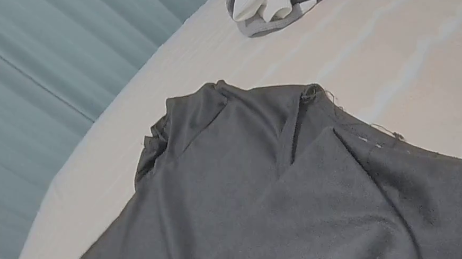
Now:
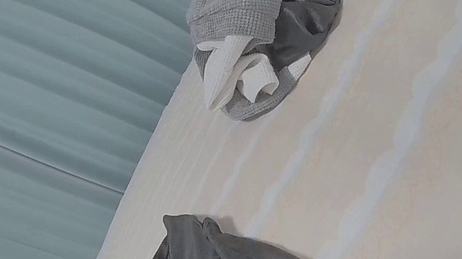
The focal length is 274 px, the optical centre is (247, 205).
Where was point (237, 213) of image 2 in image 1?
[242, 82]
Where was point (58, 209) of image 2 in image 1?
[25, 125]
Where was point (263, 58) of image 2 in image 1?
out of view
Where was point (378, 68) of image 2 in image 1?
[357, 7]
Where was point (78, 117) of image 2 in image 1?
[72, 37]
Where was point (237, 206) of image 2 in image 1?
[243, 78]
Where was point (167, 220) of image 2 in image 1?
[171, 101]
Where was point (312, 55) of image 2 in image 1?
[318, 0]
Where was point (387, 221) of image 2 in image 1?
[347, 63]
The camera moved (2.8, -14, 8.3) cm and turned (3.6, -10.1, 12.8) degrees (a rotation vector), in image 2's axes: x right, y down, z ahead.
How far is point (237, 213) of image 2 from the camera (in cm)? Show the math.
In image 1: (242, 82)
Lens distortion: too large to triangulate
Depth ≈ 24.9 cm
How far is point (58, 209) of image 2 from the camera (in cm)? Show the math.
In image 1: (25, 125)
Lens distortion: too large to triangulate
Depth ≈ 152.1 cm
